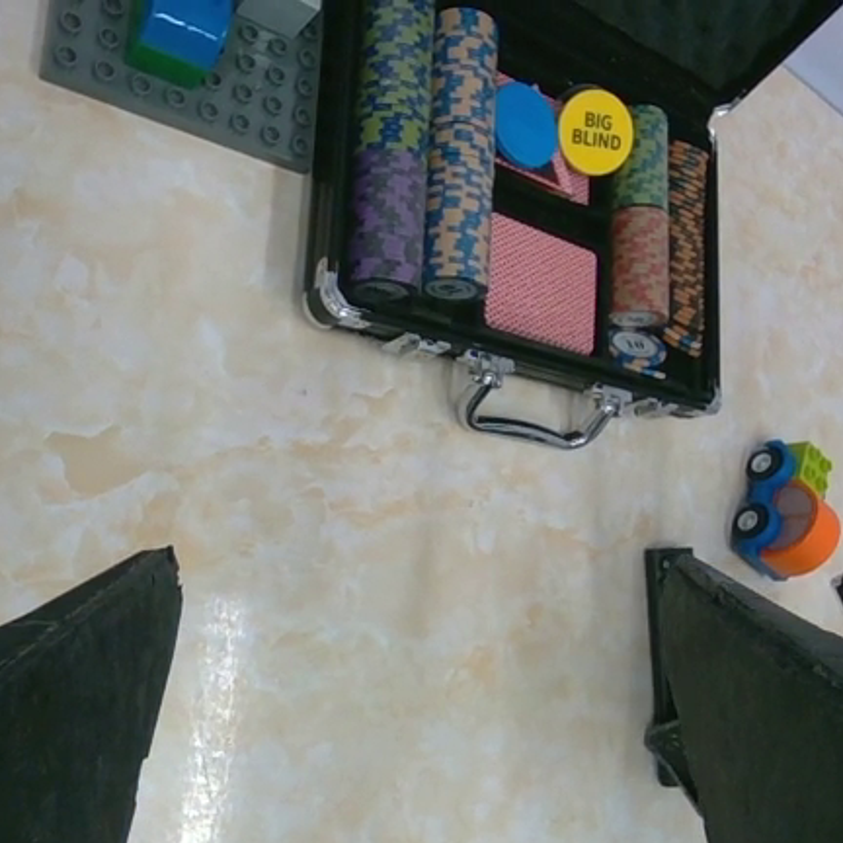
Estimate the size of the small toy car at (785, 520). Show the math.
Real span ≈ 9.8 cm
Endpoints: (785, 443), (785, 578)
Apparent span = 578 − 443 = 135 px
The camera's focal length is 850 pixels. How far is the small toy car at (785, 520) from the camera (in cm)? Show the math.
Distance from the camera = focal length × real span / apparent span = 850 × 9.8 / 135 = 61.7 cm
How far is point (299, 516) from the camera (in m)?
0.41
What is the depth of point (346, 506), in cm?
42.7
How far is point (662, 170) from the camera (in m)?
0.53
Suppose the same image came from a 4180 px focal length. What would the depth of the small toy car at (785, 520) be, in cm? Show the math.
Distance from the camera = focal length × real span / apparent span = 4180 × 9.8 / 135 = 303.4 cm
